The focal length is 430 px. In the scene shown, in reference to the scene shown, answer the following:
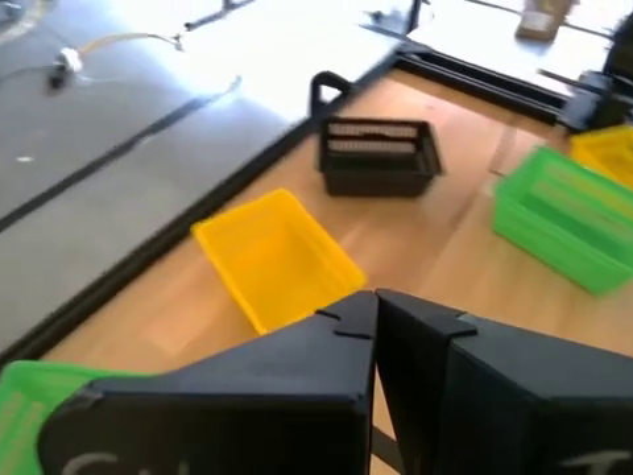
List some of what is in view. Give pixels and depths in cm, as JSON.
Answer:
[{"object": "yellow basket", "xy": [278, 259], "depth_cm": 48.4}]

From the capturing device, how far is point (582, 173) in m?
0.478

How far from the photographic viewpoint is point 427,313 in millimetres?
79

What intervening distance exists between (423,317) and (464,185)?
53.2 centimetres

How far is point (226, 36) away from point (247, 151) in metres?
1.137

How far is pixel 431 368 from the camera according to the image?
6.8cm

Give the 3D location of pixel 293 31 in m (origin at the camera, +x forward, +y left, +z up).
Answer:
(2.696, 0.144, 1.301)

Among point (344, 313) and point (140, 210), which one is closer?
point (344, 313)

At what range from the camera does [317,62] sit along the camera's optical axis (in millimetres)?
2443

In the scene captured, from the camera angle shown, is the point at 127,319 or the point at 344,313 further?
the point at 127,319

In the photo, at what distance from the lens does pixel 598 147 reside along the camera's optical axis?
0.638 metres

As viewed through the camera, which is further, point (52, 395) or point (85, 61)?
point (85, 61)

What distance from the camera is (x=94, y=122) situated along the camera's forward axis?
2.016 metres

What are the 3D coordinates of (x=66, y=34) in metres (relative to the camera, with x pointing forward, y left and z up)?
(2.564, 1.481, 1.200)

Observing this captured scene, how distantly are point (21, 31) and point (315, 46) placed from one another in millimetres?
1751

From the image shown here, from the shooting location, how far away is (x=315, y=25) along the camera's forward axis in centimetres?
276.2

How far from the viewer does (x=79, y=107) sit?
2085 mm

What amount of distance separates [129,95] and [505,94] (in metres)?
1.986
